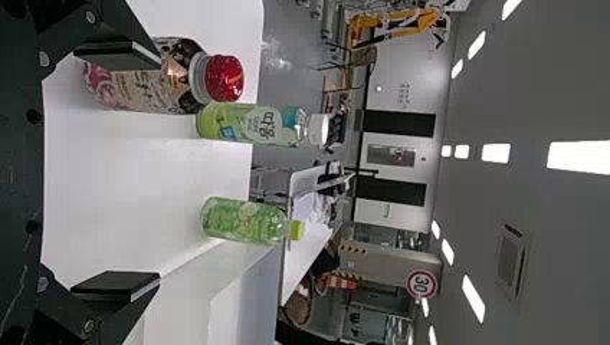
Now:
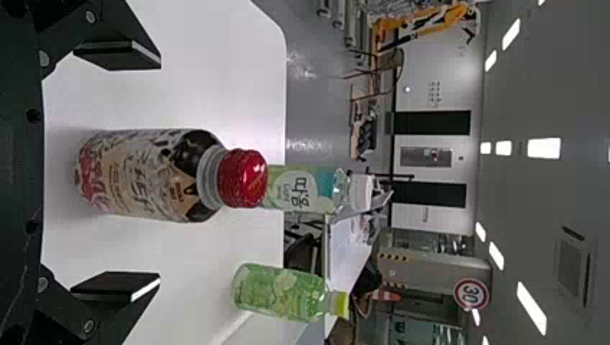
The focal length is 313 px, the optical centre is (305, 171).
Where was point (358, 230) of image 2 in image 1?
[320, 211]
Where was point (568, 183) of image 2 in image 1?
[514, 185]
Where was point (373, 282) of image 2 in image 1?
[331, 263]
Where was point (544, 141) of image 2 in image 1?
[496, 146]
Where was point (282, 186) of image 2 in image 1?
[252, 118]
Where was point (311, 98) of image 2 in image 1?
[284, 85]
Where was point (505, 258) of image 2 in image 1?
[455, 253]
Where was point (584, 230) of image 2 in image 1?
[522, 229]
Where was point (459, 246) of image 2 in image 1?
[416, 243]
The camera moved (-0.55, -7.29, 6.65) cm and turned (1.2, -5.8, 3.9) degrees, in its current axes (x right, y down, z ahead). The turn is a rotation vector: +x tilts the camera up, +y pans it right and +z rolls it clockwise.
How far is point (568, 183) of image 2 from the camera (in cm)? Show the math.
In image 1: (514, 185)
Lens distortion: small
Without the rotation = (514, 185) rotated by (-1.2, 5.8, -3.9) degrees = (564, 176)
Disparity in y = 176 - 183 = -7 px, too small to triangulate
Depth: about 368.2 cm
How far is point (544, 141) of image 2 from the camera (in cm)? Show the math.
In image 1: (496, 146)
Lens distortion: small
Without the rotation = (496, 146) rotated by (-1.2, 5.8, -3.9) degrees = (540, 136)
Disparity in y = 136 - 141 = -5 px, too small to triangulate
Depth: about 440.2 cm
